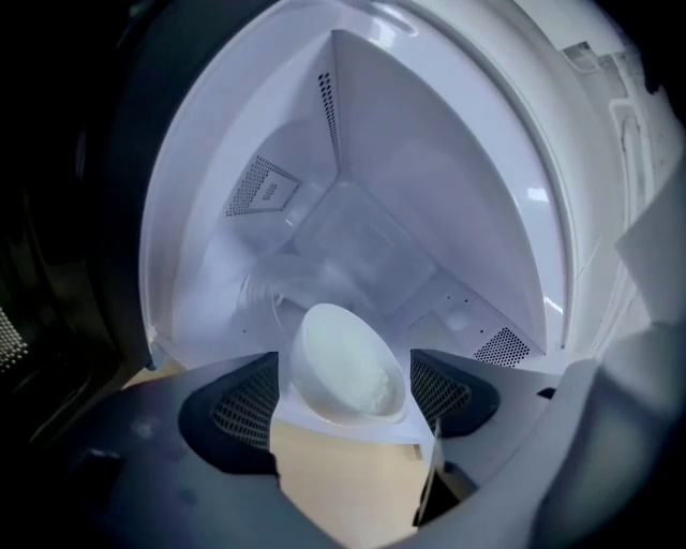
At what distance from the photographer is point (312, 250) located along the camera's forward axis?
0.993ft

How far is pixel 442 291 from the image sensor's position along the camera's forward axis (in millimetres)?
281

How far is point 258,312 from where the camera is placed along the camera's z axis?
0.150 meters

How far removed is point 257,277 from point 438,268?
1.080ft

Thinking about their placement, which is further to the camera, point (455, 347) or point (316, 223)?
point (316, 223)

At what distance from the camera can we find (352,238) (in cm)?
30.3

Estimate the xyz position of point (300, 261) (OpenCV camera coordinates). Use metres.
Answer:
(-0.076, -0.020, 0.271)

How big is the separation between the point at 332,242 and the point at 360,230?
58 millimetres

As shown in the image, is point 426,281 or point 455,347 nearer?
point 455,347

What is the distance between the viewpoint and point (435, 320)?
10.15 inches

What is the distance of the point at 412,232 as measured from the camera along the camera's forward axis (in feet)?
0.909

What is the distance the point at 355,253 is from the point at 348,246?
0.79 inches

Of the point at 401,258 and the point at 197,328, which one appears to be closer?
the point at 197,328

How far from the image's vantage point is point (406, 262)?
1.054 ft

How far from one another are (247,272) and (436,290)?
0.319 m

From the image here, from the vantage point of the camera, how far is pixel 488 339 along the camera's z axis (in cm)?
16.0

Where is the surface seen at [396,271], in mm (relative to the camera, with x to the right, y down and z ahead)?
(107, -2, 331)

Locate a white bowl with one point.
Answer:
(346,369)
